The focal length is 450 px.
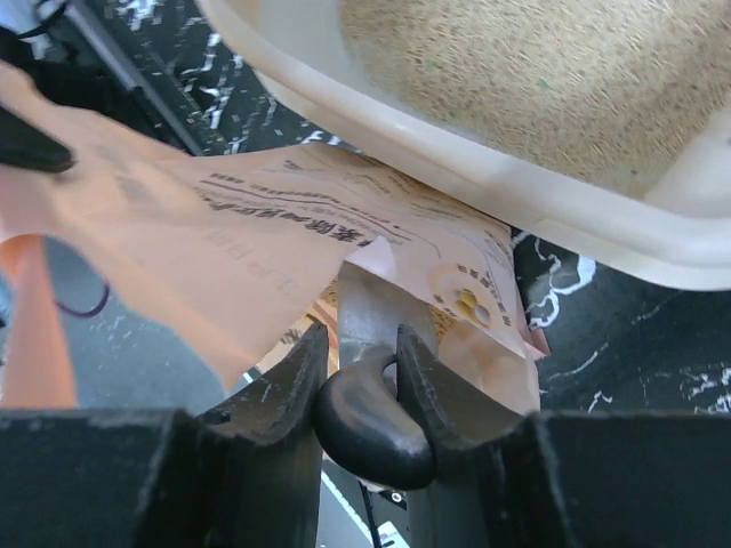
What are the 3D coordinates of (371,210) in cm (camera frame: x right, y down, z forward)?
(0.1, -3.3, 21.5)

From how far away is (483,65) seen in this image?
0.30 meters

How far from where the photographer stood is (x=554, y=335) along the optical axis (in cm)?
34.1

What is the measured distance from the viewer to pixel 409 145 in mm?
212

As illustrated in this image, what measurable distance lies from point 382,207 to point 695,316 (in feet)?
0.76

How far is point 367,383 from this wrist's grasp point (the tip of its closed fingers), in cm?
4.7

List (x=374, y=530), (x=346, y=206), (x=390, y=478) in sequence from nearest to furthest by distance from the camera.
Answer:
(x=390, y=478) < (x=346, y=206) < (x=374, y=530)

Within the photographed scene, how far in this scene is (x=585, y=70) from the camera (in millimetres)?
278

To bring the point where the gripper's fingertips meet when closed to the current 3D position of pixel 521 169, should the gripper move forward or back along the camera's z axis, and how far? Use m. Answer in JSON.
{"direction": "forward", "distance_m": 0.058}

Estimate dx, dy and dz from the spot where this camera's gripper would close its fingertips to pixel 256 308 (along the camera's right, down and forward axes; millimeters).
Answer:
(-31, -11, -19)

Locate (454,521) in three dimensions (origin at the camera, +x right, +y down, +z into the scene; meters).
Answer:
(0.012, 0.035, 0.064)

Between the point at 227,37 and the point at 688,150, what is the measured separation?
0.23 meters

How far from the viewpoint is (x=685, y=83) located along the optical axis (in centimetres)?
26.1

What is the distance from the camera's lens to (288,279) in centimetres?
14.3

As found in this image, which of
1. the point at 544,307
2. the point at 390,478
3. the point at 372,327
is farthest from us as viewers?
the point at 544,307

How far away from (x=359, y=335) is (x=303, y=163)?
0.14m

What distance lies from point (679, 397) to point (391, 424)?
31.6cm

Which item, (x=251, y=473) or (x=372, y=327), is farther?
(x=372, y=327)

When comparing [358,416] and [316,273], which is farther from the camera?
[316,273]

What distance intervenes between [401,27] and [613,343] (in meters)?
0.28

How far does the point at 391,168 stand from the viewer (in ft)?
0.94

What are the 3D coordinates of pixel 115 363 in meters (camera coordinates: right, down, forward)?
(-0.344, 0.115, 0.601)

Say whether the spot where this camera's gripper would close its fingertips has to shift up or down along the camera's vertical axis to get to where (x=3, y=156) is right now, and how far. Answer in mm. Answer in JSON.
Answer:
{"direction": "up", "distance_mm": 55}

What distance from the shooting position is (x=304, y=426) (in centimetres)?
8.3

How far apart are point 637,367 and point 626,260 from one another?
132 mm

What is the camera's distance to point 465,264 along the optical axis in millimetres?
213
